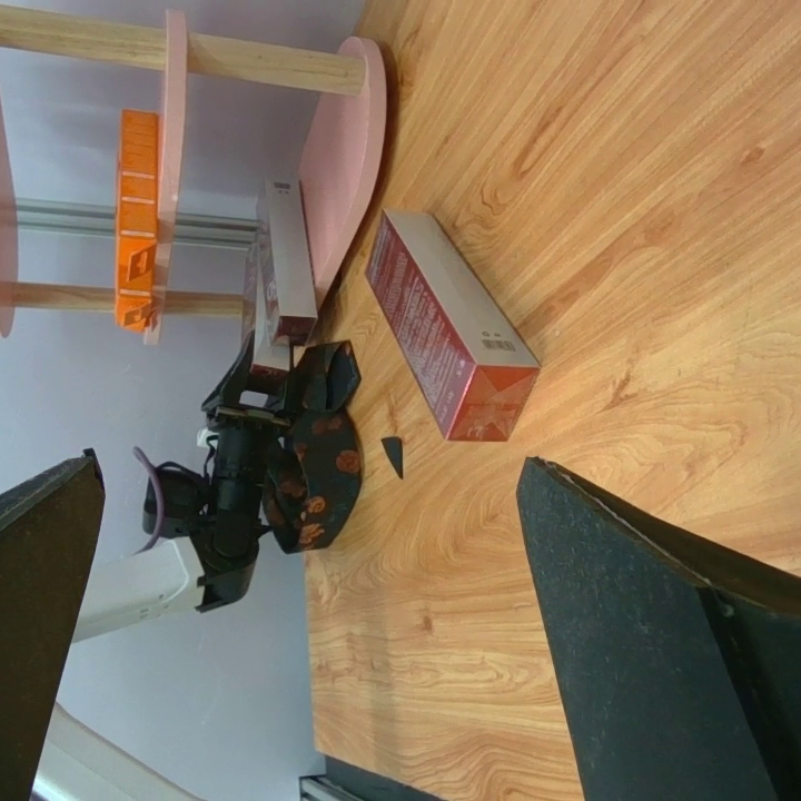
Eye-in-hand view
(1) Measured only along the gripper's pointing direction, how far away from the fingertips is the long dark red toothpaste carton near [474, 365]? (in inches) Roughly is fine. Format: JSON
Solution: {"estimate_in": 7}
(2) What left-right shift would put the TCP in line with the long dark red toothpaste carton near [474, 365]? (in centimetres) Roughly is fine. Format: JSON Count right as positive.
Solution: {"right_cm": 9}
